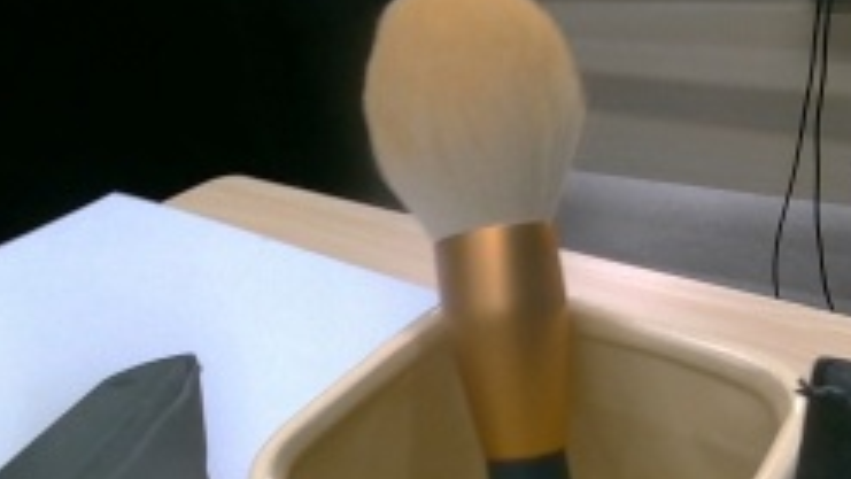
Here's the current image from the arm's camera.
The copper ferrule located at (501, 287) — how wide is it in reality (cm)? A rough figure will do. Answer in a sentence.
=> The real width of the copper ferrule located at (501, 287) is roughly 2 cm.
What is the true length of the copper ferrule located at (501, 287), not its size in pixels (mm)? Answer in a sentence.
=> At its longest, the copper ferrule located at (501, 287) measures roughly 45 mm.
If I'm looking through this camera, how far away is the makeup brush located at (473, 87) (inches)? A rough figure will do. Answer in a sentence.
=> The makeup brush located at (473, 87) sits 5 in from the camera.
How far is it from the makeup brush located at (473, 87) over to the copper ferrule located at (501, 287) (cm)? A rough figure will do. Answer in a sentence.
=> The makeup brush located at (473, 87) and the copper ferrule located at (501, 287) sit about 4 cm from each other.
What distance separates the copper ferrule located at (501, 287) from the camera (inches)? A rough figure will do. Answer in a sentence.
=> The copper ferrule located at (501, 287) has a depth from the camera of 6 in.
